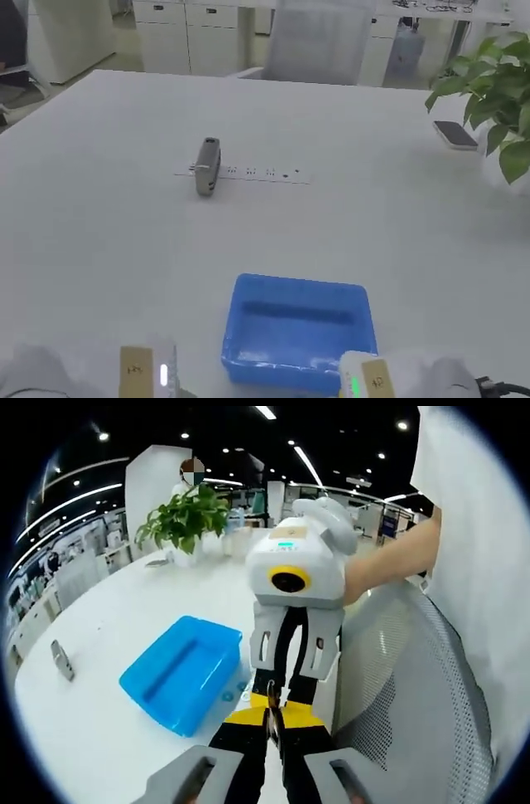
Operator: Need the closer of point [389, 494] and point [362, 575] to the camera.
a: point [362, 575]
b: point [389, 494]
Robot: a
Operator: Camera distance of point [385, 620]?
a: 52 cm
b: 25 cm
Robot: b
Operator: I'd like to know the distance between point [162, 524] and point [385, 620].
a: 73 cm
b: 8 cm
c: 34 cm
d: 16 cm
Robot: a
